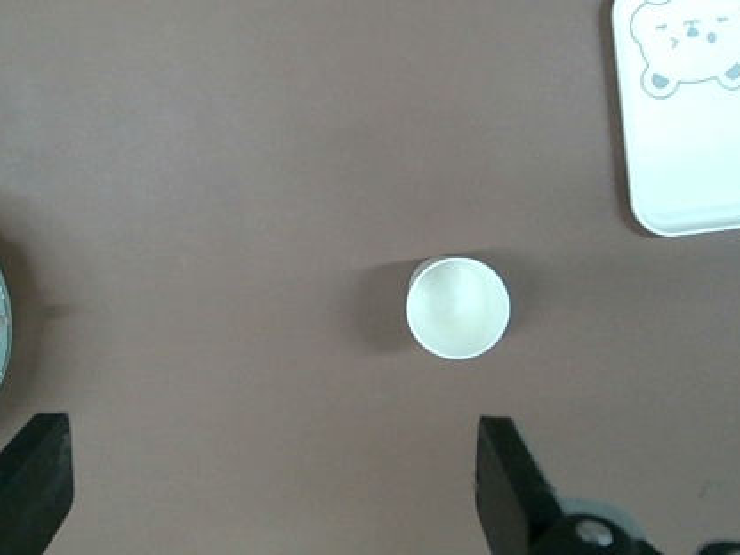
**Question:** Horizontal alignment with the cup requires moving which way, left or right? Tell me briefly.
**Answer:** Right, as far as I can tell.

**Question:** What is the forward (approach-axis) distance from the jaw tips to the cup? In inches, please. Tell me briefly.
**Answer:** It's 15.1 inches.

